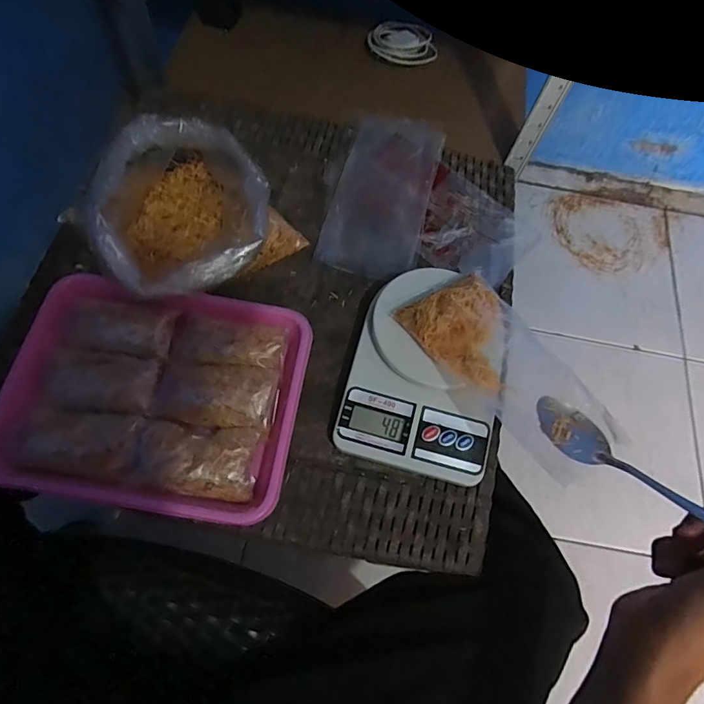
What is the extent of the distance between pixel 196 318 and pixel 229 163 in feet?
0.474

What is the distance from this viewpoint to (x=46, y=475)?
34.6cm

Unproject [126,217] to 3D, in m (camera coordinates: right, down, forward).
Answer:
(-0.202, -0.120, 0.421)

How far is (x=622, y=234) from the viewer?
1.069 metres

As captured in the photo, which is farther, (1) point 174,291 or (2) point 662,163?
(2) point 662,163

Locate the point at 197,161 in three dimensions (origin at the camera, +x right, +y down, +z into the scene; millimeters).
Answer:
(-153, -190, 468)

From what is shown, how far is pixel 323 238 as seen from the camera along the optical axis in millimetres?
475

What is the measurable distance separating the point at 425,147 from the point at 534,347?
1.707 feet

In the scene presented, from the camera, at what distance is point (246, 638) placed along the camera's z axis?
1.461ft

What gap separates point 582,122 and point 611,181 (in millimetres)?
185

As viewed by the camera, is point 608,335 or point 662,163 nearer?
point 608,335

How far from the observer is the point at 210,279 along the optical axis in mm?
389

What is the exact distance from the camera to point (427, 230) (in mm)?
490

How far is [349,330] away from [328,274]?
62mm

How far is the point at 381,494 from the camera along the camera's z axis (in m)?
0.387

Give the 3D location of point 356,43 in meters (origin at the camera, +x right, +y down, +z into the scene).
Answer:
(0.007, -0.524, 0.800)

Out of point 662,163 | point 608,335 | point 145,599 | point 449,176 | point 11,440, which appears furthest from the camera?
point 662,163

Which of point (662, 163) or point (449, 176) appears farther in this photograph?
point (662, 163)

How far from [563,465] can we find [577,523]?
0.315 ft

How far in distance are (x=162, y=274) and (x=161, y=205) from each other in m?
0.116

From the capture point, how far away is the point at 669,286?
1035mm

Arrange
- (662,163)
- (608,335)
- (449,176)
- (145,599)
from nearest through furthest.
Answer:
(145,599)
(449,176)
(608,335)
(662,163)

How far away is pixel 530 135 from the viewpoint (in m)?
0.679
